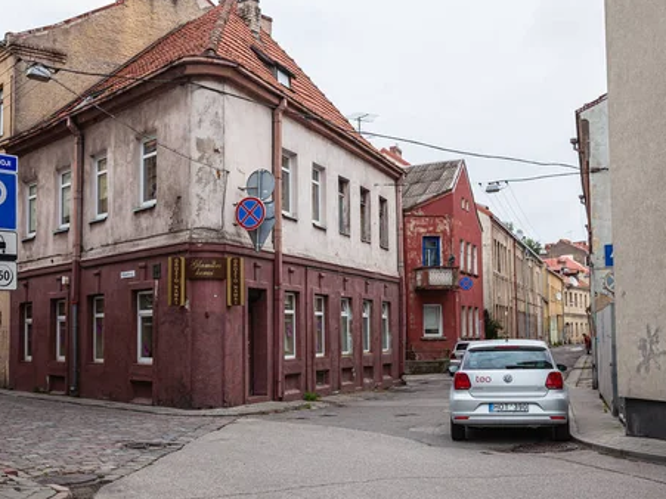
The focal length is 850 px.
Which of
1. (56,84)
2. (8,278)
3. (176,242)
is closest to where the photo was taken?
(8,278)

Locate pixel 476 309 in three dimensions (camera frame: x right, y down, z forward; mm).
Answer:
(7914, 3306, 46904)

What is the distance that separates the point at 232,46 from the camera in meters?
21.4

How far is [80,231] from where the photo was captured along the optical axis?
22385 mm

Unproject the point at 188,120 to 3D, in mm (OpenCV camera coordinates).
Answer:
(-3227, -2880, 18850)

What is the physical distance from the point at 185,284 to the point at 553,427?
8.58 meters

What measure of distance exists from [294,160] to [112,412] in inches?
329

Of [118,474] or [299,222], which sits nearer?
[118,474]

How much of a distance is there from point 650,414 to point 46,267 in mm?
17289

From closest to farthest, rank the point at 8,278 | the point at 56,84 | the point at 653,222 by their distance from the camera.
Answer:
the point at 8,278 → the point at 653,222 → the point at 56,84

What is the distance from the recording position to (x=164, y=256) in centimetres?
1919

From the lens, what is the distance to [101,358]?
21722 millimetres

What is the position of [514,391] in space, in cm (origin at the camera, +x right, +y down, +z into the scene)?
(274, 215, 1281)

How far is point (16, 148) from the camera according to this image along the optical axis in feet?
84.0

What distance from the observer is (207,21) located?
77.1 ft

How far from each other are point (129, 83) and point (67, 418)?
337 inches

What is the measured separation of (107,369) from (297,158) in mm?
7332

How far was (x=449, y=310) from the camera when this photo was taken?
4150 centimetres

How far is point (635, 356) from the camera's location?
12.8 meters

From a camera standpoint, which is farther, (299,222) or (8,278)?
(299,222)

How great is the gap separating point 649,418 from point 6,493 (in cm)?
886

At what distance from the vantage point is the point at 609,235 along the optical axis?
24154 mm
